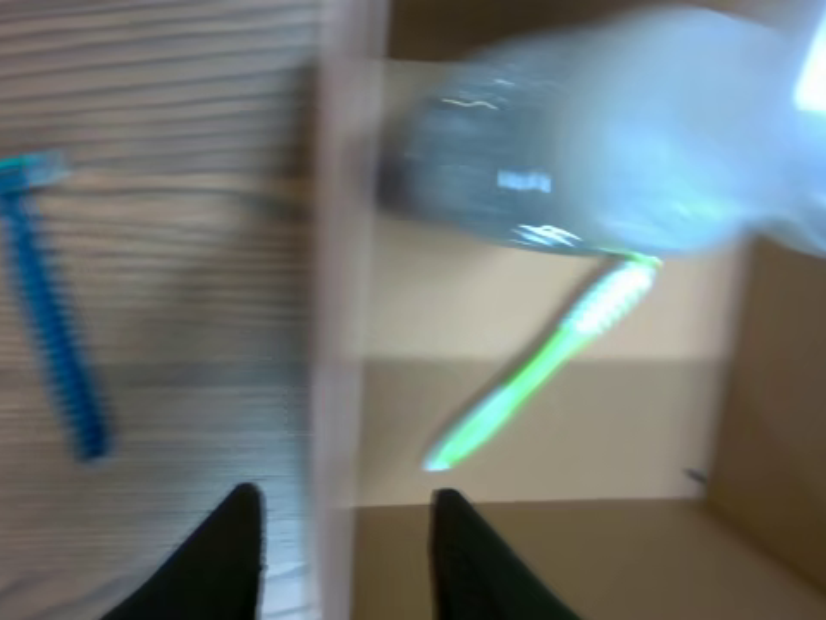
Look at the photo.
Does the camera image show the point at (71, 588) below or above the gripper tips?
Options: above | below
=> below
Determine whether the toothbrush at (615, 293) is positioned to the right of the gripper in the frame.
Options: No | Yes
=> Yes
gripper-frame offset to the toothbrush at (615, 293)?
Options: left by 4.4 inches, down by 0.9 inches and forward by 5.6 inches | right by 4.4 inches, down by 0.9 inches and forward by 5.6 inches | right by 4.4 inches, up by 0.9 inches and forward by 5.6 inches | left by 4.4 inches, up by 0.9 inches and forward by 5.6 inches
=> right by 4.4 inches, down by 0.9 inches and forward by 5.6 inches
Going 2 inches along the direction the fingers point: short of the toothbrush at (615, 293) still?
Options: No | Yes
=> Yes
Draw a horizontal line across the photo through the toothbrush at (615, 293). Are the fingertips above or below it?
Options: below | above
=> below
